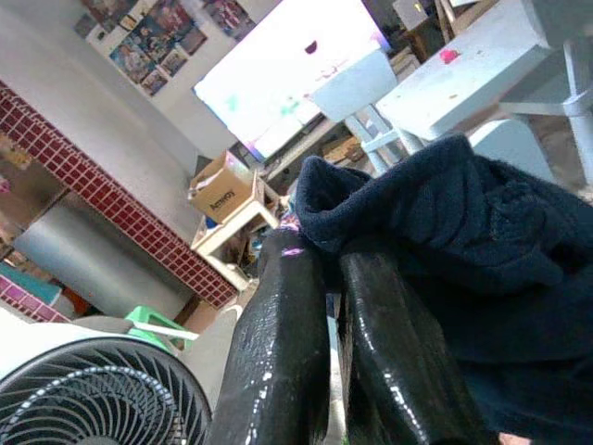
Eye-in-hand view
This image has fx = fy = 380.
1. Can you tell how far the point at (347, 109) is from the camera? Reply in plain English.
1505 mm from the camera.
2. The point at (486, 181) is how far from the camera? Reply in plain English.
It's roughly 88 mm from the lens.
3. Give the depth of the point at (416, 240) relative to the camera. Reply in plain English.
Roughly 86 mm from the viewpoint.
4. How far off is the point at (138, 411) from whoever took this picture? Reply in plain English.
It's 428 mm away.
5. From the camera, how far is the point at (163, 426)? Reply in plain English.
437 mm from the camera.
